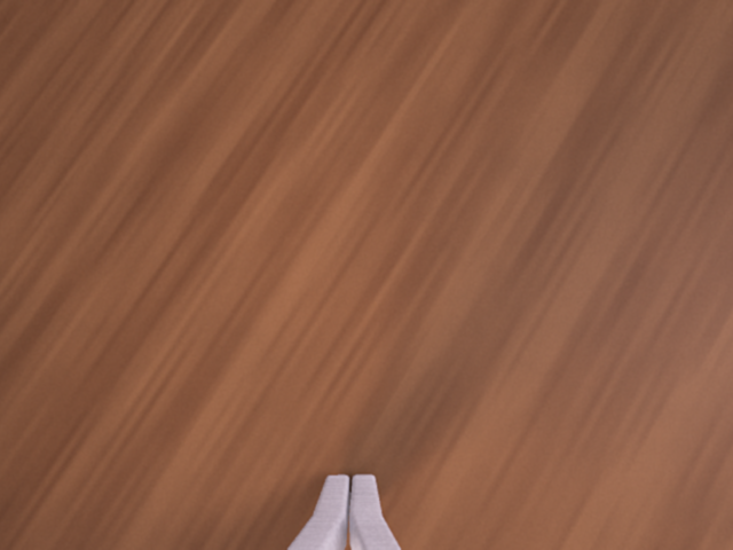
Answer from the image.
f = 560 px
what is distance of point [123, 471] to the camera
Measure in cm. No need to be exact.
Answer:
about 16 centimeters
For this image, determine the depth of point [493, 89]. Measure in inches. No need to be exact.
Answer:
about 7 inches
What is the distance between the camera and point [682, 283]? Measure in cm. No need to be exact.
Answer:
about 16 centimeters
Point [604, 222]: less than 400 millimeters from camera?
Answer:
yes
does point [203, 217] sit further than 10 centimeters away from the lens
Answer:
yes
